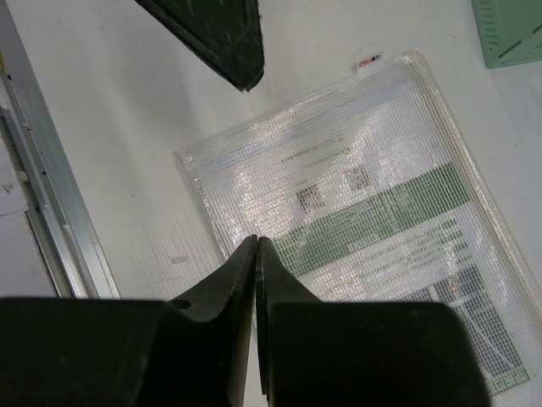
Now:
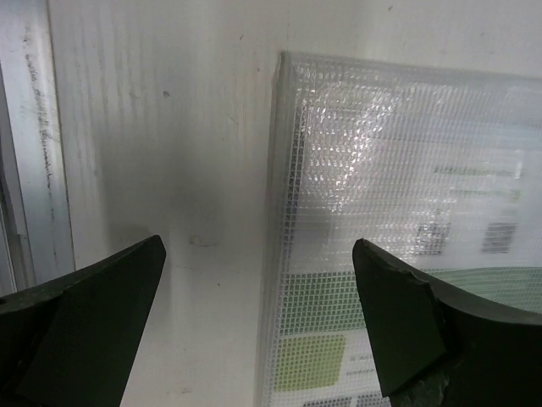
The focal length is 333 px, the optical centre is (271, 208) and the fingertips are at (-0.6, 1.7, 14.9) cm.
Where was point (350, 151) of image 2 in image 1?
[228, 176]
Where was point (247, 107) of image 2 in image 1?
[170, 183]
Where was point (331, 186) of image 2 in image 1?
[230, 197]
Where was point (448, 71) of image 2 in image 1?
[255, 116]
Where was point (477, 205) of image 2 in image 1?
[327, 166]
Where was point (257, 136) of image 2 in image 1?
[181, 193]
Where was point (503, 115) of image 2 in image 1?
[300, 116]
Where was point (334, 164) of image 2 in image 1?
[225, 186]
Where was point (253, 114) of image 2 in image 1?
[174, 185]
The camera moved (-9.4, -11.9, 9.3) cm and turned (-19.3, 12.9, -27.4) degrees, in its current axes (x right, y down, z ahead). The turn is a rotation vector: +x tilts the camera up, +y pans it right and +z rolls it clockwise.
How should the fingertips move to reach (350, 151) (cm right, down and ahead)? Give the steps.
In image 1: (228, 176)
Lens distortion: small
Corrected for the turn = (228, 176) rotated by (19.3, -12.9, 27.4) degrees = (194, 14)
Disparity in x = 194 − 350 = -156 px
Pixels from centre = 194 − 271 = -77 px
Depth = (focal length × move right − pixels from centre × move ahead) / disparity = (333 × (-9.4) − (-77) × 9.3) / (-156) = (-3130.2 − (-716.1)) / (-156) = -2414.1 / (-156) = 15.5 cm
Right of the camera = (x − centre x) × depth / focal length = (350 − 271) × 15.5 / 333 = 3.7 cm
Down from the camera = (y − centre y) × depth / focal length = (151 − 208) × 15.5 / 333 = -2.7 cm
From the fingertips = (right, down, depth) − fingertips = (3.7, -2.7, 15.5) − (-0.6, 1.7, 14.9) = (4.3, -4.4, 0.6) cm
Would the fingertips close on that exact spot? no
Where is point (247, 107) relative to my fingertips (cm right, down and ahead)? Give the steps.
In image 1: (170, 183)
Lens distortion: small
Corrected for the turn = (170, 183) rotated by (19.3, -12.9, 27.4) degrees = (124, -19)
Disparity in y = -19 − 107 = -126 px
Pixels from centre = -19 − 208 = -227 px
Depth = (focal length × move down − pixels from centre × move ahead) / disparity = (333 × (-11.9) − (-227) × 9.3) / (-126) = (-3962.7 − (-2111.1)) / (-126) = -1851.6 / (-126) = 14.7 cm
Right of the camera = (x − centre x) × depth / focal length = (247 − 271) × 14.7 / 333 = -1.1 cm
Down from the camera = (y − centre y) × depth / focal length = (107 − 208) × 14.7 / 333 = -4.5 cm
From the fingertips = (right, down, depth) − fingertips = (-1.1, -4.5, 14.7) − (-0.6, 1.7, 14.9) = (-0.5, -6.2, -0.2) cm
Would the fingertips close on that exact spot? no
